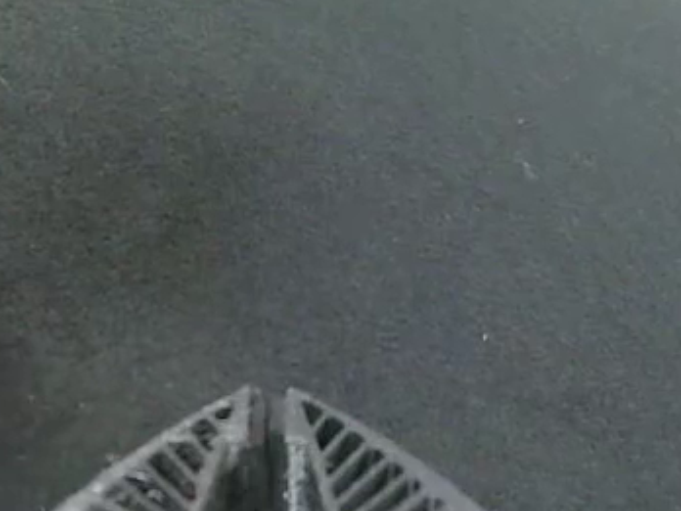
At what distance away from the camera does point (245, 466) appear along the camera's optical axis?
0.407ft

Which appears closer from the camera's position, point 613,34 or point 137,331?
point 137,331

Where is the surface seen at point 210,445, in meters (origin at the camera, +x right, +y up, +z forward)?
(-0.018, -0.026, 0.122)

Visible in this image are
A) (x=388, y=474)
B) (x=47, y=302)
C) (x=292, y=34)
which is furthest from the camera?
(x=292, y=34)

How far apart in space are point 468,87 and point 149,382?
0.620 feet

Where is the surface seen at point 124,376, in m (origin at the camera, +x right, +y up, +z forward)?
(-0.056, -0.032, 0.230)

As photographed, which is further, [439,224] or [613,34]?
[613,34]

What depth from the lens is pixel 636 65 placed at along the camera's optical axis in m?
0.40

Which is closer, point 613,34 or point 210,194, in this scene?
point 210,194

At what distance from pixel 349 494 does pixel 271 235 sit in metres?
0.17

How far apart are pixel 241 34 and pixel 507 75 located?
0.11 metres

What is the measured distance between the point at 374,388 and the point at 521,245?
0.08m

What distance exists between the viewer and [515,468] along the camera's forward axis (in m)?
0.24

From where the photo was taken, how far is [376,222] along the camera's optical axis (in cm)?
28.9

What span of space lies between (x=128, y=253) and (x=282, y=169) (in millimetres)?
64

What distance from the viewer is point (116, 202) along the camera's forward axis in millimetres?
268

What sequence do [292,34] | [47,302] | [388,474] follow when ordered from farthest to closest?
1. [292,34]
2. [47,302]
3. [388,474]

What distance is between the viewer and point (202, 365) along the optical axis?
9.34 inches

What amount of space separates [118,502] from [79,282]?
0.15 metres

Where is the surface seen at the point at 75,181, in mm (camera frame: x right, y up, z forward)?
(-81, 23, 269)

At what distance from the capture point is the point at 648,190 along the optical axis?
0.34 m

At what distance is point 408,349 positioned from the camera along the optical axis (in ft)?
0.85

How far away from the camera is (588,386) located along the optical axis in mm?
266
